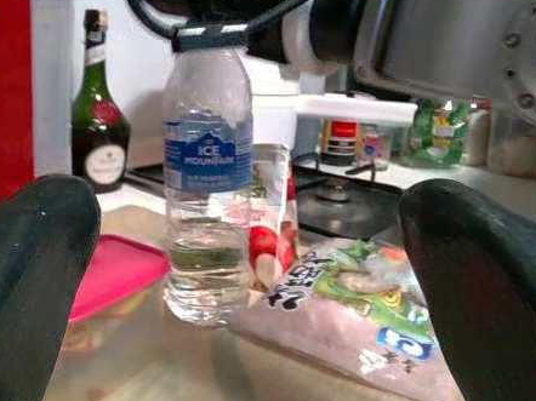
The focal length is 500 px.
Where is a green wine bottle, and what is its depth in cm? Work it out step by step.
Pixel: (98, 114)
Edges: (101, 10), (101, 192)
Size in pixels = 192 - 10 = 182 px
Physical size ≈ 23.4 cm
Distance from the camera = focal length * physical size / size in pixels = 500 * 23.4 / 182 = 64.3 cm
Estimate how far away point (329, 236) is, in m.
0.525
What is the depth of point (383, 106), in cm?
67.6
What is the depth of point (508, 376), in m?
0.067
